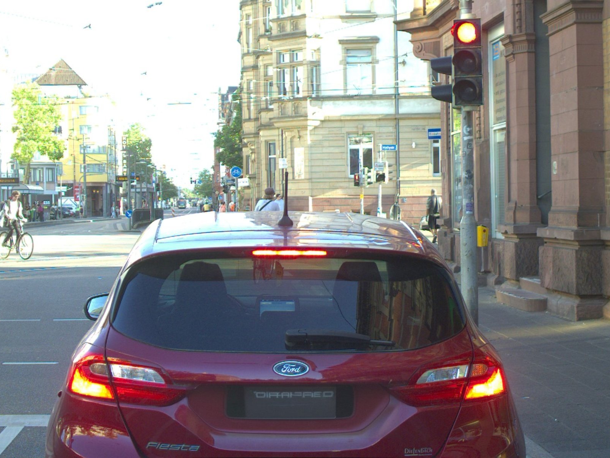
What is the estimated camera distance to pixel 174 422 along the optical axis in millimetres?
4162

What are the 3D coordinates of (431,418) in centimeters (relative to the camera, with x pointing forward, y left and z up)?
(420, -40, -60)

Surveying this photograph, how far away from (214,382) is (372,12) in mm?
59430

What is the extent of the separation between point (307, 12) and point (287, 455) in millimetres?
59677

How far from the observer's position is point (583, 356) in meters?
11.9

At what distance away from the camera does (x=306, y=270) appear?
176 inches

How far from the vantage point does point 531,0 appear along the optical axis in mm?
17296

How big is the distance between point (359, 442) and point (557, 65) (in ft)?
45.4

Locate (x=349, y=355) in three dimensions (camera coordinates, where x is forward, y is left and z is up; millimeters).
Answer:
(4204, -143, -403)

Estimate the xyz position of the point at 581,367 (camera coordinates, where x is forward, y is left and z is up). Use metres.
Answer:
(11.19, -2.35, -1.17)

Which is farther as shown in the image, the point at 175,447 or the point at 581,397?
the point at 581,397

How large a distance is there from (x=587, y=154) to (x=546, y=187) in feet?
8.68

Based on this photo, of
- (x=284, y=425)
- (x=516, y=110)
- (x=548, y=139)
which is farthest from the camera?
(x=516, y=110)

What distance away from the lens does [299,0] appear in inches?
2473

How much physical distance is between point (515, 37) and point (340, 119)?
4395 cm

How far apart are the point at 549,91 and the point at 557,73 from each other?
254mm

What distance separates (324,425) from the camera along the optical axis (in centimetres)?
416

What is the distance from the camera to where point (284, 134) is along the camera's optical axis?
6928cm

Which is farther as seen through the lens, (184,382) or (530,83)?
(530,83)

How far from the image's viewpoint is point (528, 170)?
57.5ft

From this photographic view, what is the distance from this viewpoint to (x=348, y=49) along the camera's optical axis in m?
62.7

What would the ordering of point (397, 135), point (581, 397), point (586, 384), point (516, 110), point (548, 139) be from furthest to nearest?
point (397, 135)
point (516, 110)
point (548, 139)
point (586, 384)
point (581, 397)

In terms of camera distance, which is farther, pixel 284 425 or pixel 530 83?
pixel 530 83
